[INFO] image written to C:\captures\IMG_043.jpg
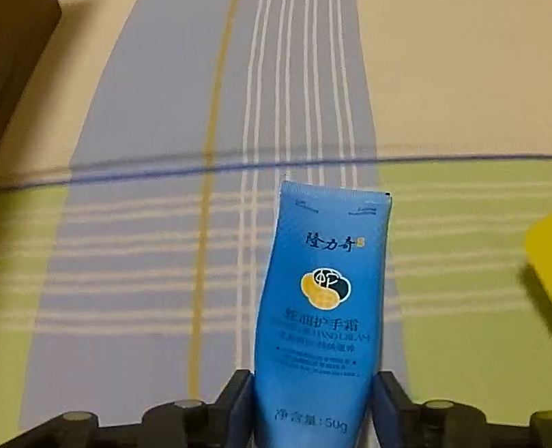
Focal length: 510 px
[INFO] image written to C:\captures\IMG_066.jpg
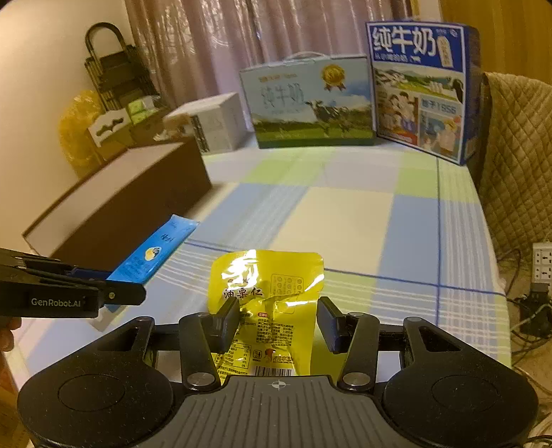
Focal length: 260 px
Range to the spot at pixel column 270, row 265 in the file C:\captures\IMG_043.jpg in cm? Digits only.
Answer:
18.1
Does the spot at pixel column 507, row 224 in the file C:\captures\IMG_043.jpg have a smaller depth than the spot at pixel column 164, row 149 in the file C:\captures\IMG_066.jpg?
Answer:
Yes
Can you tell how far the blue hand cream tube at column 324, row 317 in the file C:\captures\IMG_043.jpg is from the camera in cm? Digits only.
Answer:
16.2
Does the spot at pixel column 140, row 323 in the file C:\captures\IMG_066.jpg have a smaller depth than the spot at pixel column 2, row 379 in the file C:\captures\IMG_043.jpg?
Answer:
Yes
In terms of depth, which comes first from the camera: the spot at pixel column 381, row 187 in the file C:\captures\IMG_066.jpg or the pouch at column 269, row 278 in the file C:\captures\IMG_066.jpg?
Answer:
pouch at column 269, row 278 in the file C:\captures\IMG_066.jpg
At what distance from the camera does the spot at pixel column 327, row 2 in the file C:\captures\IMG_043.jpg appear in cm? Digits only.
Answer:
29.4
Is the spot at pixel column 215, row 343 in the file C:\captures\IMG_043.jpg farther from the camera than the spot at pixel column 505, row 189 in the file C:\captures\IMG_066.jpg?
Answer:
No
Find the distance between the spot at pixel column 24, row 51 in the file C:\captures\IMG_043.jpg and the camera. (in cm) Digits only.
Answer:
26.8
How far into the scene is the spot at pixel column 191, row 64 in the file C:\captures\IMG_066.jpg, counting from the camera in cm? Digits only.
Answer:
152.0
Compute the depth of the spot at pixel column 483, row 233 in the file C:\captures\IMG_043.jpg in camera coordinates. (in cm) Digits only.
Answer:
19.7
